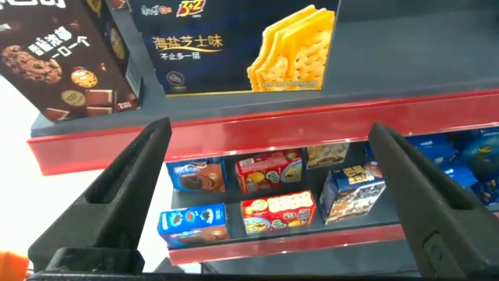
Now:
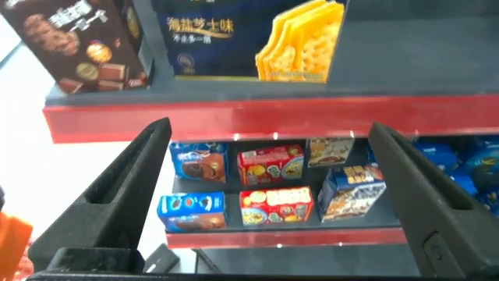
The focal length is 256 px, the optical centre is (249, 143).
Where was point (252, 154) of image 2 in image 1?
[249, 161]
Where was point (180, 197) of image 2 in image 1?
[180, 212]
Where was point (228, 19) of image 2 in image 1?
[216, 35]
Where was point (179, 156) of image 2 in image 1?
[176, 169]
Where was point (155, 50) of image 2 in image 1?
[143, 68]
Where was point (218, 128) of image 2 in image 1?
[214, 144]
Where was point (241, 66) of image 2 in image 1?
[233, 80]
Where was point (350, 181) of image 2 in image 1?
[351, 182]
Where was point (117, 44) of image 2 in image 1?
[102, 68]
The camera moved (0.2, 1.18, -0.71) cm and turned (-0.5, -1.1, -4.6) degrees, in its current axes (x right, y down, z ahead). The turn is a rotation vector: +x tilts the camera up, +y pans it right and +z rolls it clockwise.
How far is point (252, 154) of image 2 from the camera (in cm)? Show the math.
Same point in image 1: (249, 161)
Lens distortion: small
Without the rotation = (249, 161) rotated by (0.5, 1.1, 4.6) degrees = (253, 159)
Shift in y = 159 - 154 = 5 px, too small to triangulate
Estimated depth ≈ 57.5 cm
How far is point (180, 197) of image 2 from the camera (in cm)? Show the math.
Same point in image 1: (180, 212)
Lens distortion: small
Without the rotation = (180, 212) rotated by (0.5, 1.1, 4.6) degrees = (180, 204)
Shift in y = 204 - 197 = 7 px, too small to triangulate
Estimated depth ≈ 51.3 cm
